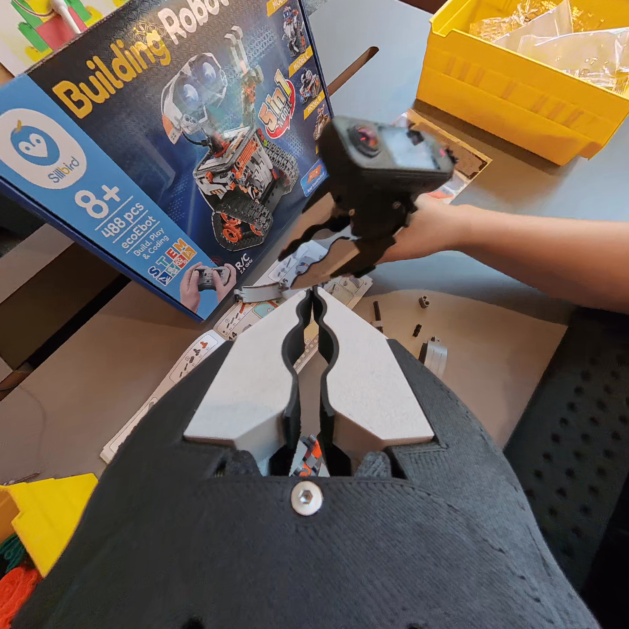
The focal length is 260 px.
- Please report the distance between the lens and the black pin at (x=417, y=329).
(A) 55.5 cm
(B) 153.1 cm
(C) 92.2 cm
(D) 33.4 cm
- D
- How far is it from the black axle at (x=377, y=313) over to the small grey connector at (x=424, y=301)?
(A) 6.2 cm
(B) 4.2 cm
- A
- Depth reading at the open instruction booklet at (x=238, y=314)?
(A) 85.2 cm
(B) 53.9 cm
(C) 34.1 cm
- C
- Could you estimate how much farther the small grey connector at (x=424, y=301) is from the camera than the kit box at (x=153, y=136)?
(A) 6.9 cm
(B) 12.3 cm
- B
